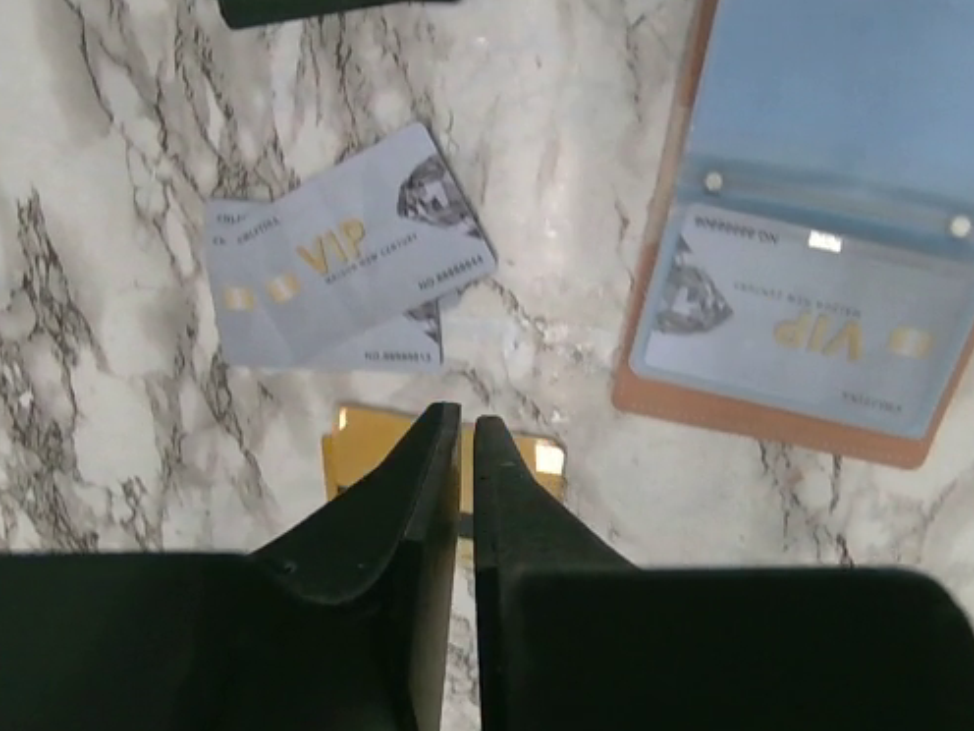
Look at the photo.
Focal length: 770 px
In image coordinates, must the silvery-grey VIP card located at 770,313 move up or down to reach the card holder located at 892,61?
up

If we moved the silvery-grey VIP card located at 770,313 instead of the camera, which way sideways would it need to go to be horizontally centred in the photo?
left

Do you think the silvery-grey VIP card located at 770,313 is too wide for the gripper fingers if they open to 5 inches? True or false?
False

